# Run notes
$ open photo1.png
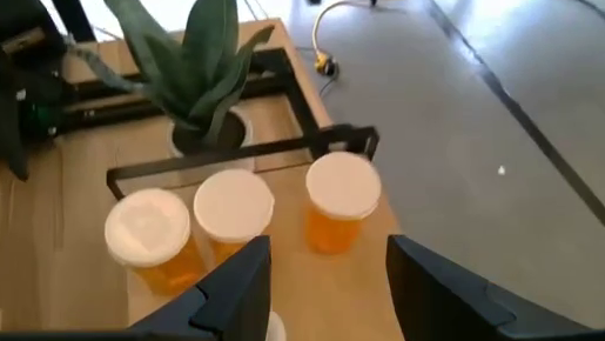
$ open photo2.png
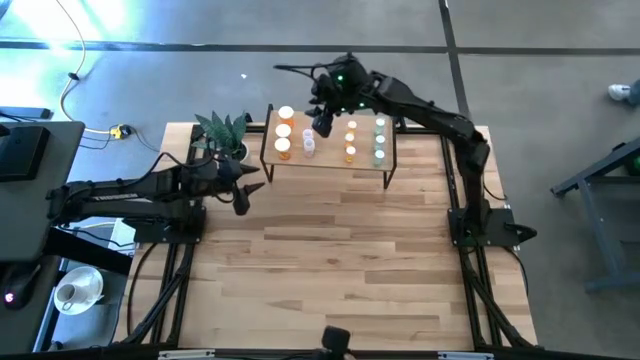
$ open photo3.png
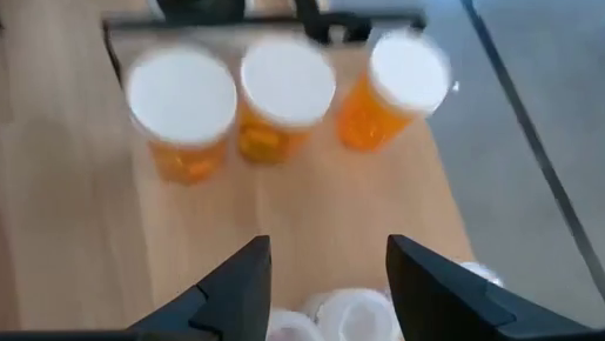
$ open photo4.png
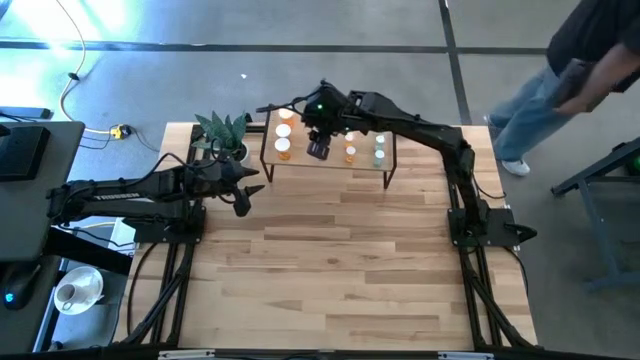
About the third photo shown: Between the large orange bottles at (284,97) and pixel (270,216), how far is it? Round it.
3 inches

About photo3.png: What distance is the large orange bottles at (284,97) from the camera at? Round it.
7 inches

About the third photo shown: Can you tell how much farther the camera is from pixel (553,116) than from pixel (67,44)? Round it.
54 inches

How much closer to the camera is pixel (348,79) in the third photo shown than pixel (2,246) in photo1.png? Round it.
5 inches

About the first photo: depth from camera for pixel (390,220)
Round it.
11 inches

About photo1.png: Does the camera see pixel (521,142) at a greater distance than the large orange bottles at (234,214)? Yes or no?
Yes

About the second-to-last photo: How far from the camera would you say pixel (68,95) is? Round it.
14 inches

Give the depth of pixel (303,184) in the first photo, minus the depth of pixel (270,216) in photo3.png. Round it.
3 inches

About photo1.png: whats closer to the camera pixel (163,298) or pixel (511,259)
Pixel (163,298)

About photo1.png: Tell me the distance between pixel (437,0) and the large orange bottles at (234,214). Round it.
100 inches

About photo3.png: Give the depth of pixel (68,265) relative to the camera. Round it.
12 inches

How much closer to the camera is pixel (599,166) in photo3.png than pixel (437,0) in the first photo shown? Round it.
25 inches

